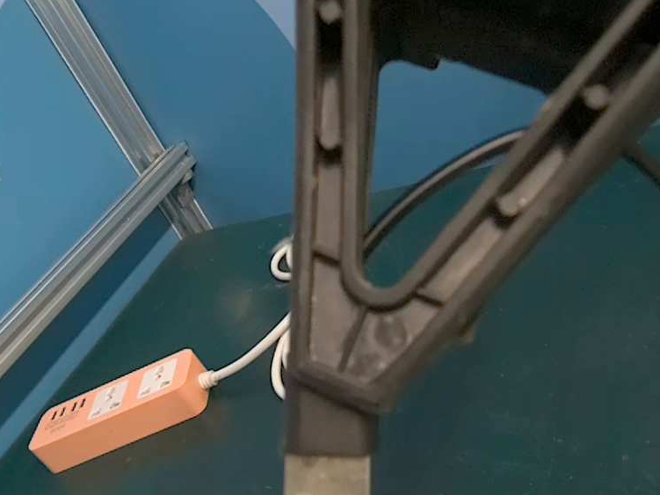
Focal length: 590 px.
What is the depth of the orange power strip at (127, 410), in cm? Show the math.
Physical size ≈ 15.0 cm
Opposite edges: (33, 452), (198, 379)
Size in pixels = √((198 − 33)² + (452 − 379)²) = 180 px
Depth = focal length × physical size / size in pixels = 590 × 15.0 / 180 = 49.2 cm
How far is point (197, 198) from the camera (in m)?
0.763
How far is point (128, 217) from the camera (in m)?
0.665
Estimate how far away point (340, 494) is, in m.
0.074
